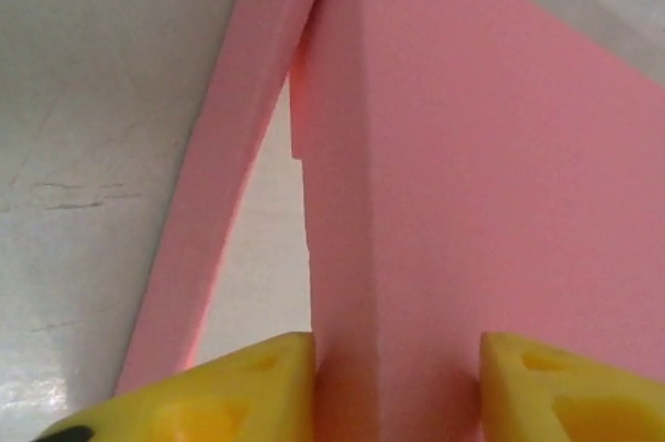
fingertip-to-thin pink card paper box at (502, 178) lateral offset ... Right: 0.8 inches.
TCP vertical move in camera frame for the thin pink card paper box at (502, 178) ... Up.
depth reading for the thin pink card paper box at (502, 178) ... 4.6 inches.
